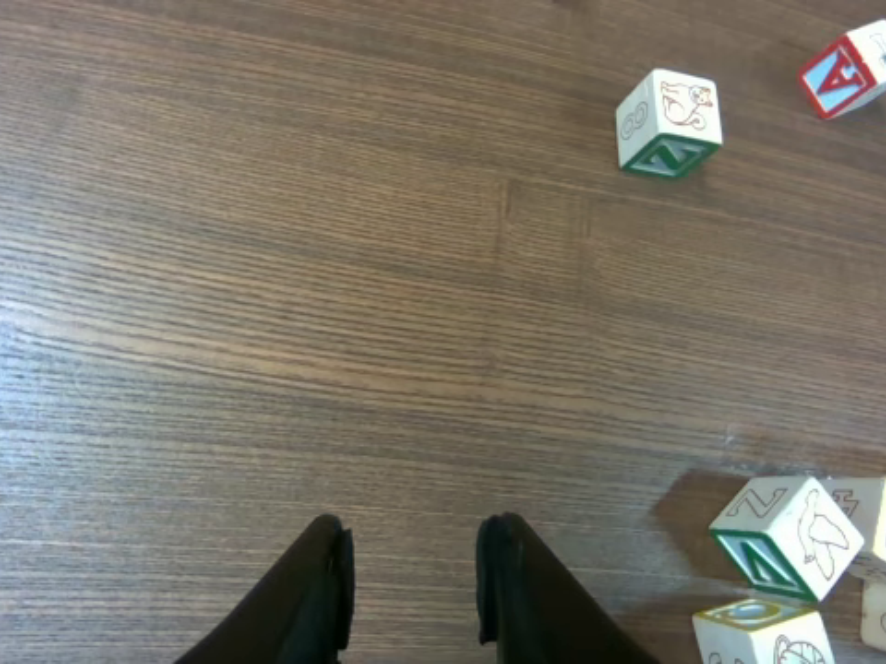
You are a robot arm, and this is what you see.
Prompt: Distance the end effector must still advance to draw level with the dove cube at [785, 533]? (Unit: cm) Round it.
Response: 8 cm

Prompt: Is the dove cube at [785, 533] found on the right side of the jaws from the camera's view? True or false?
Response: true

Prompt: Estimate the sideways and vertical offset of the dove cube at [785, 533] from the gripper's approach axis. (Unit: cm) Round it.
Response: 12 cm to the right, 8 cm down

